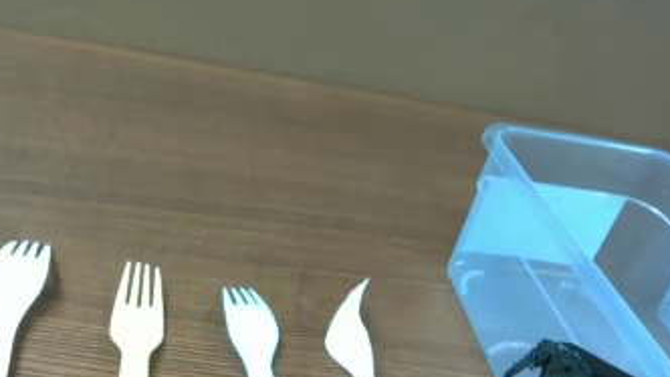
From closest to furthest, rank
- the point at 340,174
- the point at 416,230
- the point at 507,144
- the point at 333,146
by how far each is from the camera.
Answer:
the point at 507,144, the point at 416,230, the point at 340,174, the point at 333,146

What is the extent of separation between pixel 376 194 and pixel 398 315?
125mm

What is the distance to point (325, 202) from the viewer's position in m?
0.464

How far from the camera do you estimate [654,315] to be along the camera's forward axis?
0.438 metres

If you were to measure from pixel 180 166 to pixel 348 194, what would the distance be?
122 mm

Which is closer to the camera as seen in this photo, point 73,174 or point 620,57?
point 73,174

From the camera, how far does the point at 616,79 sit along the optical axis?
680 mm

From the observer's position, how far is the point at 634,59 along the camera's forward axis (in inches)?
26.31

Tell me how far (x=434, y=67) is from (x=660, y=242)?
0.280m

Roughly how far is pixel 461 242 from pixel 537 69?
1.008 ft

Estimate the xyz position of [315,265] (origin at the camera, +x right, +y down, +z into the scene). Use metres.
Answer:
(-0.013, 0.046, 0.402)

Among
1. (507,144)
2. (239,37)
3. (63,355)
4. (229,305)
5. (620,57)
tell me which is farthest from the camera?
(620,57)

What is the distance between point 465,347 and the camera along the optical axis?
1.259 feet

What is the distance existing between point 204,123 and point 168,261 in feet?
0.558

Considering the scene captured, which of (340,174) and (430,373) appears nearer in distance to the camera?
(430,373)

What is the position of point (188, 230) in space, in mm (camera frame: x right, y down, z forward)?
(-89, 26, 393)

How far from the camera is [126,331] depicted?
31.1 cm

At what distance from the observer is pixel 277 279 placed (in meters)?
0.381

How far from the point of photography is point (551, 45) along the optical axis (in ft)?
2.123

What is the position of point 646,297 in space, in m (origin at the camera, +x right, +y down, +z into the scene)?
(0.187, 0.065, 0.440)

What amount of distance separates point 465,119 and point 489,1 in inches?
4.49

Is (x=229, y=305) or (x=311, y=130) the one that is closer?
(x=229, y=305)

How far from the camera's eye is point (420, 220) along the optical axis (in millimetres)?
479
